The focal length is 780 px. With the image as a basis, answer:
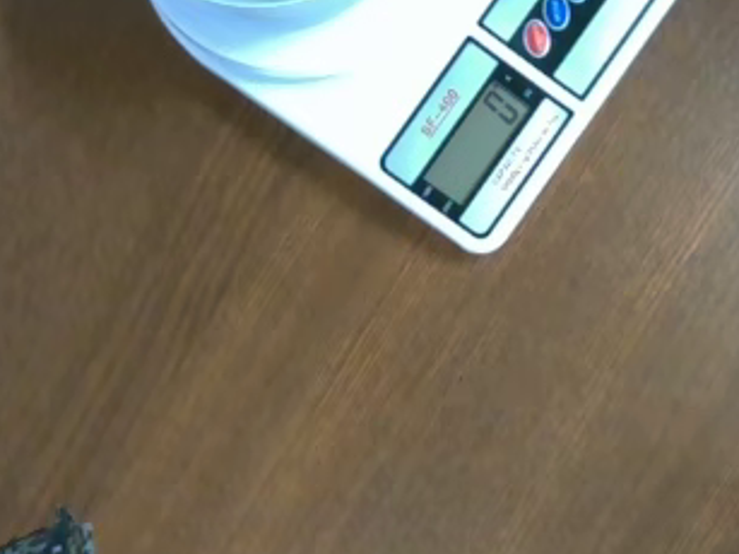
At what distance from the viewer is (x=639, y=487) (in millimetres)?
326

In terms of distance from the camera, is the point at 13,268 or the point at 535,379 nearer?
the point at 535,379

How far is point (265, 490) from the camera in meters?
0.352

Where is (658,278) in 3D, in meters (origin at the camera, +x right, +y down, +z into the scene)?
(0.127, 0.000, 0.332)

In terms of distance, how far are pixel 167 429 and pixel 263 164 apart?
4.97 inches

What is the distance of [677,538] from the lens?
32.2cm

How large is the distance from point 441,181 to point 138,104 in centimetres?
14.7

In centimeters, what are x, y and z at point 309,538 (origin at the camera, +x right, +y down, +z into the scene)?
(-2.6, 11.5, 34.7)

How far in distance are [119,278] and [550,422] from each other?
8.04 inches

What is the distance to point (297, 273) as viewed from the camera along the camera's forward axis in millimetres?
358

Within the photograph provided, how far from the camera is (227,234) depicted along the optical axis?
1.195 feet

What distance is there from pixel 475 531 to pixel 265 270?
0.148m

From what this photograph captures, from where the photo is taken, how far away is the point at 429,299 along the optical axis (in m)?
0.347

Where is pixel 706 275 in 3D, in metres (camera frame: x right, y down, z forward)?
(0.148, -0.001, 0.329)

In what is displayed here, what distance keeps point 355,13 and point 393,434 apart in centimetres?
17.8

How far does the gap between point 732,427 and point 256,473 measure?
211 mm

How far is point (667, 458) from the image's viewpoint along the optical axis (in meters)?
0.325

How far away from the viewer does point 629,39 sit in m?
0.328

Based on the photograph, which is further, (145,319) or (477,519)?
(145,319)

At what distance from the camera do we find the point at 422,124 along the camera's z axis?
0.332 m

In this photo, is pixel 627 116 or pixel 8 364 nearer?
pixel 627 116
